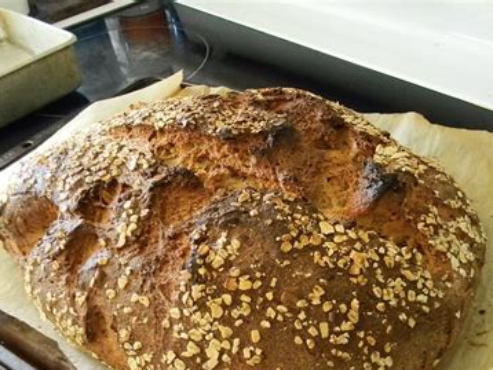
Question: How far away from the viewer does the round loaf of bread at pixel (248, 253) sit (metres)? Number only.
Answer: 0.622

